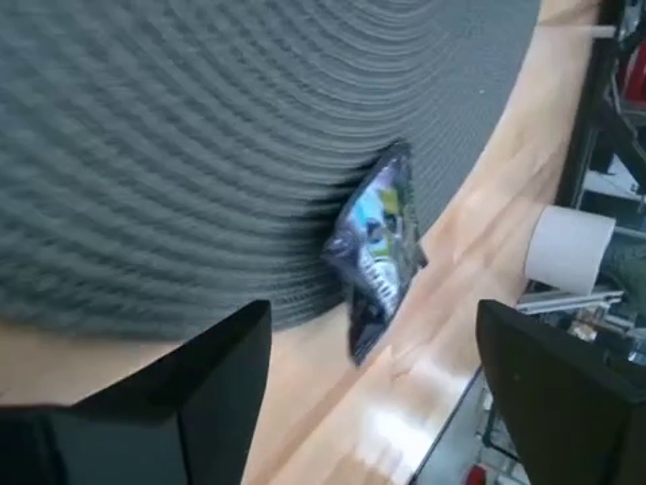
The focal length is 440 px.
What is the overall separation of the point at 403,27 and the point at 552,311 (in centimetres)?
51.6

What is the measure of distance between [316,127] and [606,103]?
500 mm

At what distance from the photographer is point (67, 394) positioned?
9.2cm

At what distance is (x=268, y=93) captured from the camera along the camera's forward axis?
111 mm

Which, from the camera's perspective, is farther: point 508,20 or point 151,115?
point 508,20

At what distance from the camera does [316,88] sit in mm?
125

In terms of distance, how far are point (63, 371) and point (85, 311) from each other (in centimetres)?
1.4

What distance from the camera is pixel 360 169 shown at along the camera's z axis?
0.513 feet

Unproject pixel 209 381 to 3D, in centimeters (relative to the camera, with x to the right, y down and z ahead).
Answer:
(-1.8, 2.2, 6.8)

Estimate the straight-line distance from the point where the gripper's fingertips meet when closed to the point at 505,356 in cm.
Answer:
3.1

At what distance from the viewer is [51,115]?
0.074 m

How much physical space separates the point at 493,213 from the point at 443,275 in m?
0.087

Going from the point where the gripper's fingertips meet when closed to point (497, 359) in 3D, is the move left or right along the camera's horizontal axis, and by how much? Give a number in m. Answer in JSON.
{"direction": "right", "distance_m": 0.024}

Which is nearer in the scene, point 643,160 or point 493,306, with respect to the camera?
point 493,306

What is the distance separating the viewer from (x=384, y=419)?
10.37 inches

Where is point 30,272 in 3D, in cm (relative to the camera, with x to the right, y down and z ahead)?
(-5.2, 0.5, 7.8)

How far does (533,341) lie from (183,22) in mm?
92

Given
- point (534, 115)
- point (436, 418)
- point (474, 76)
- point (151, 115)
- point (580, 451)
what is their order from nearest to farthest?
point (580, 451) < point (151, 115) < point (474, 76) < point (534, 115) < point (436, 418)

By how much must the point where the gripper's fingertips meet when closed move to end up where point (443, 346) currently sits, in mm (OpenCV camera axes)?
(77, 58, 214)

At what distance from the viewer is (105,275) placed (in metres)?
0.090

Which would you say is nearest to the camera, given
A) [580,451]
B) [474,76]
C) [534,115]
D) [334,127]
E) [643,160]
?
[580,451]

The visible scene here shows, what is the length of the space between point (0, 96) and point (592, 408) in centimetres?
10.2

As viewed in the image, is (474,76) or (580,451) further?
(474,76)

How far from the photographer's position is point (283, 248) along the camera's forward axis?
134 millimetres

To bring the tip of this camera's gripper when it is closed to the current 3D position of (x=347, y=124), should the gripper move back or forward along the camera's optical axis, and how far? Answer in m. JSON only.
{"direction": "forward", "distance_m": 0.034}

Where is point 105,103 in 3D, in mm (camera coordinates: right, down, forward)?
(-40, -25, 80)

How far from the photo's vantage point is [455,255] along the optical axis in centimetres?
28.1
